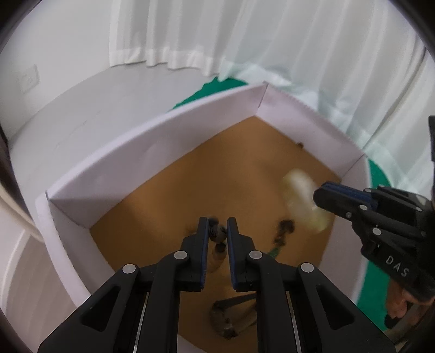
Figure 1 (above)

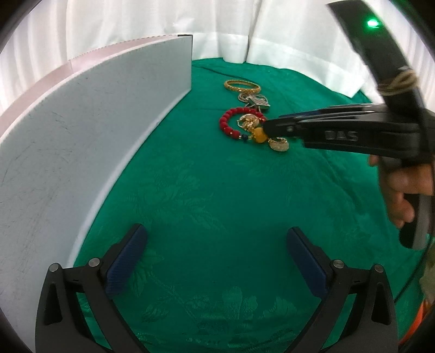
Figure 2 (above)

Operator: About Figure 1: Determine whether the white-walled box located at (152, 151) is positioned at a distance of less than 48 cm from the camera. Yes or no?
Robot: yes
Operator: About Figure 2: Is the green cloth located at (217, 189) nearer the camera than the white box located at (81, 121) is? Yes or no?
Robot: no
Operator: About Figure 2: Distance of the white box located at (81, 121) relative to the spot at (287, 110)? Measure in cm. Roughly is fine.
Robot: Best guess: 27 cm.
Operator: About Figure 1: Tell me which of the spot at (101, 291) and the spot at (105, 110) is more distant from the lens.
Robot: The spot at (105, 110) sits farther back.
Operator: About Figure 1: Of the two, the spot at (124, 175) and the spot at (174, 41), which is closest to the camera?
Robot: The spot at (124, 175), I think.
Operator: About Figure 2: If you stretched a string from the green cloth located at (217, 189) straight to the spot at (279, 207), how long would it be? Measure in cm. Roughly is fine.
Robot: Close to 5 cm.
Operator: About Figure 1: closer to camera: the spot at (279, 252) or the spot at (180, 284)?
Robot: That would be the spot at (180, 284).
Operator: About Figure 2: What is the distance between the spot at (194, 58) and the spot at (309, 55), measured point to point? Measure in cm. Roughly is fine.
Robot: I get 36 cm.
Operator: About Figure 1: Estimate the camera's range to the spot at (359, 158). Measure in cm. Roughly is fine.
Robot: 27 cm.
